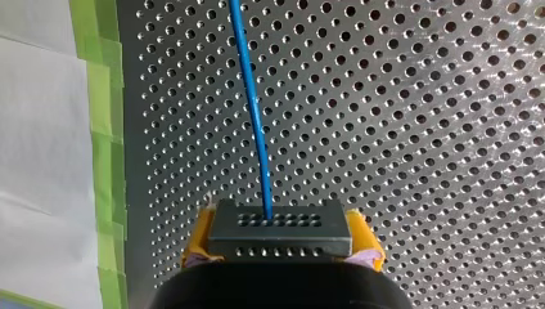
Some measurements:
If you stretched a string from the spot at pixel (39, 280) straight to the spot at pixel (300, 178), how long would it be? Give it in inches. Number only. 18.9
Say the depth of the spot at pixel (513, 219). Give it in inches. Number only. 14.9
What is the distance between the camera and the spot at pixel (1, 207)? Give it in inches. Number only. 22.1
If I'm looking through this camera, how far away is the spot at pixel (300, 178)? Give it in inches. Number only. 16.1
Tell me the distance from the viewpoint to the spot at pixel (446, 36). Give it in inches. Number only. 12.4
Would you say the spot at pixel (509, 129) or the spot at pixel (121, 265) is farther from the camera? spot at pixel (121, 265)
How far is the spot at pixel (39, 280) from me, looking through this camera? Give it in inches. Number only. 24.3
